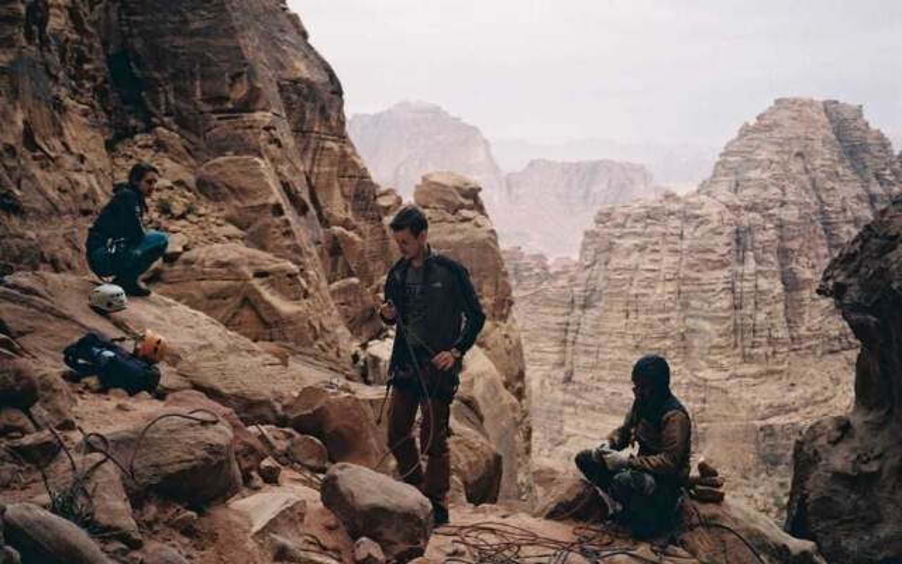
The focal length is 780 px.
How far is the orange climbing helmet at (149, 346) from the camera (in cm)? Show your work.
Opposite edges: (136, 339), (165, 353)
Actual span ≈ 28.5 cm
Span in the image = √((165 - 136)² + (353 - 339)²) = 32 px
Depth = focal length × actual span / span in the image = 780 × 28.5 / 32 = 694.7 cm
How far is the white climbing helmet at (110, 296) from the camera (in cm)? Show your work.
Opposite edges: (88, 298), (127, 298)
Actual span ≈ 39.7 cm
Span in the image = 127 - 88 = 39 px
Depth = focal length × actual span / span in the image = 780 × 39.7 / 39 = 794.0 cm
